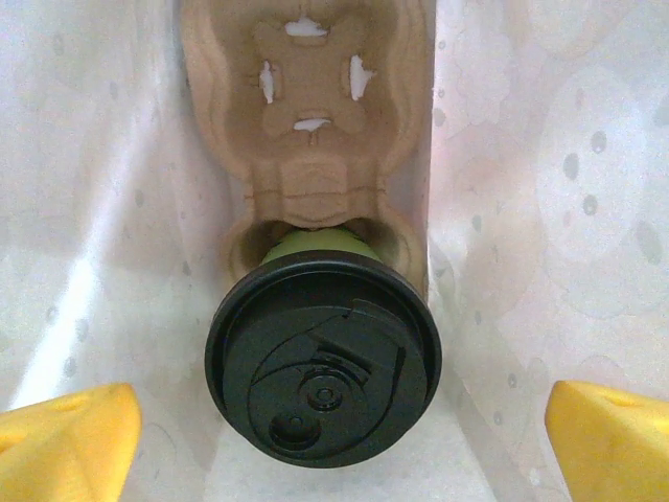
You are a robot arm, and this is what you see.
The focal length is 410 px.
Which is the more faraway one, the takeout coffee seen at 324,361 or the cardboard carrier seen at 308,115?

cardboard carrier

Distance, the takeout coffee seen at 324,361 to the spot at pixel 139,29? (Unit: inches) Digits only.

5.5

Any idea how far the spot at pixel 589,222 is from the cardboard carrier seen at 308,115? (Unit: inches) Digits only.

6.4

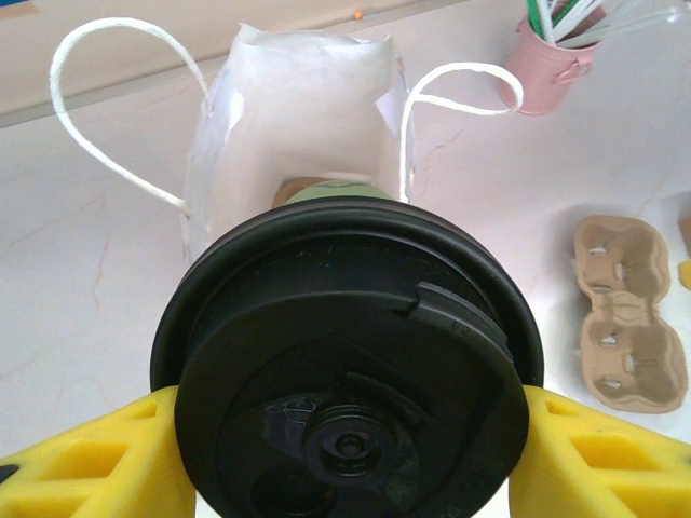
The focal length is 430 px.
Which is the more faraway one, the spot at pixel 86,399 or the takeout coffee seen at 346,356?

spot at pixel 86,399

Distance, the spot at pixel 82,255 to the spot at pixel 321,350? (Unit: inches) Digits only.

22.1

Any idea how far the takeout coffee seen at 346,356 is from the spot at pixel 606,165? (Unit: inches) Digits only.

23.9

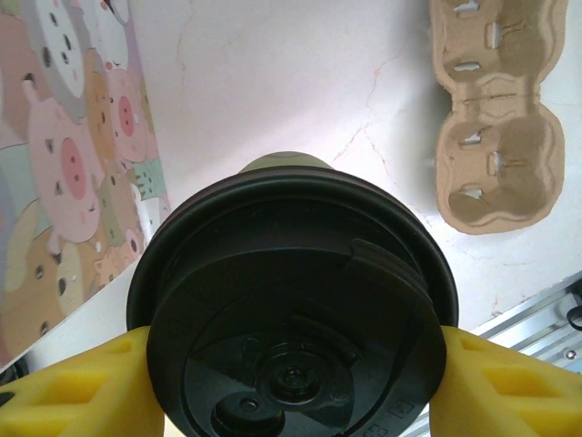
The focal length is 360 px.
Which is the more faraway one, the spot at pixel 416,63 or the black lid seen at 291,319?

spot at pixel 416,63

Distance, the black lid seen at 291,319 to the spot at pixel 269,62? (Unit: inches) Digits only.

10.7

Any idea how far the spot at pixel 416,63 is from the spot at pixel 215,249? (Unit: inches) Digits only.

11.7

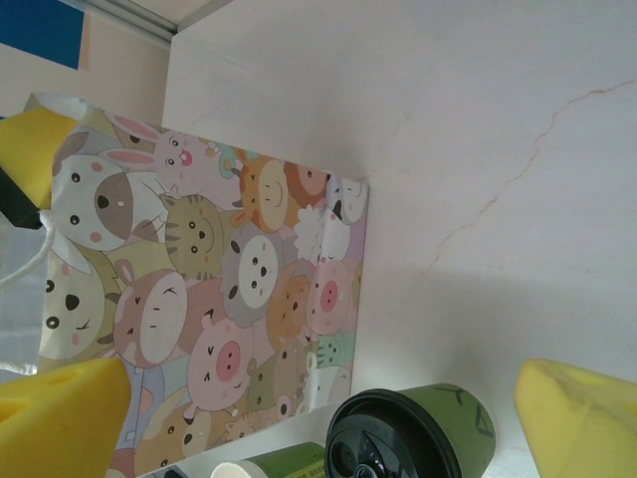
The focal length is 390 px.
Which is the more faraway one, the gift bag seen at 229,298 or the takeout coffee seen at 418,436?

gift bag

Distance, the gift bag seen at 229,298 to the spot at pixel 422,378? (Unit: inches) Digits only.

7.1

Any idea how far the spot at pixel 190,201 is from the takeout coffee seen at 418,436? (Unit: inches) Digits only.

7.3

